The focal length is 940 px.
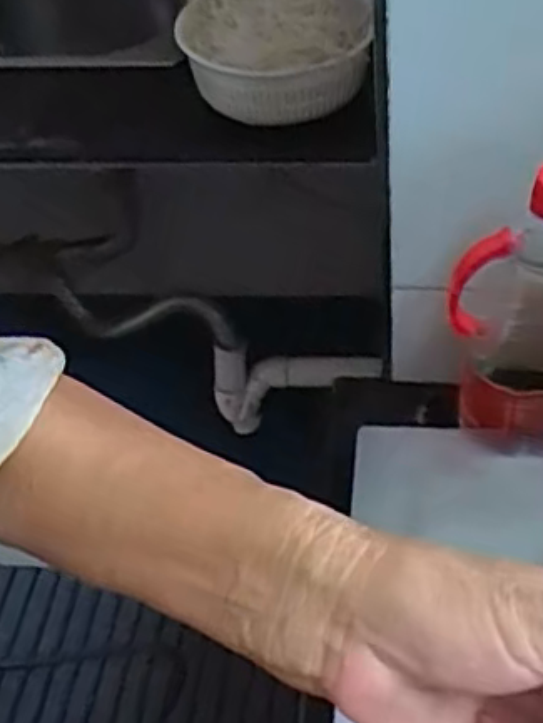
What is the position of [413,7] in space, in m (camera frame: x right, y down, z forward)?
(0.163, -0.406, 1.062)

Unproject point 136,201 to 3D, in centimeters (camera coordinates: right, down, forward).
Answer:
(-22.9, -27.2, 160.4)

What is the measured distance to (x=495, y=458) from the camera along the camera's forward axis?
76.9 centimetres

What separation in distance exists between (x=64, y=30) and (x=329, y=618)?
5.135 feet

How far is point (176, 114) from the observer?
1.05 m

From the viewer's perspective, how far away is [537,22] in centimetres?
105.6

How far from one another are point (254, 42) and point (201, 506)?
0.77 m

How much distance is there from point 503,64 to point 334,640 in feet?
3.11

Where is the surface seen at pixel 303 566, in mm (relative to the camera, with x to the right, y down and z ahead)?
(10, 67, 306)

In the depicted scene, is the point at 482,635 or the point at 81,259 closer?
the point at 482,635

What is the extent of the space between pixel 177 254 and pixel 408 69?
597mm

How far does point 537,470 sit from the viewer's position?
751 millimetres

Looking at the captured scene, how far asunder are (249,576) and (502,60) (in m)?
0.93

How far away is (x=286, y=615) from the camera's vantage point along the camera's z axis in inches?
12.35

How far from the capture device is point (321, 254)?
1487 millimetres

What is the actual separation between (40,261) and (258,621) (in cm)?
145.2

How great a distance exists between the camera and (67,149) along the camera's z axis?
1.13m

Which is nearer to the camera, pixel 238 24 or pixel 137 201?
pixel 238 24

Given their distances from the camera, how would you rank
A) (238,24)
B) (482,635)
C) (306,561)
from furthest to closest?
1. (238,24)
2. (306,561)
3. (482,635)

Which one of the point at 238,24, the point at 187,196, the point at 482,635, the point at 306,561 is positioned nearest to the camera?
the point at 482,635

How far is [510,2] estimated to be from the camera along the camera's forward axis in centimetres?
99.6

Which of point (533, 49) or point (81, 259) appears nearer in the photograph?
point (533, 49)

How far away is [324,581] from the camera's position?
11.92 inches
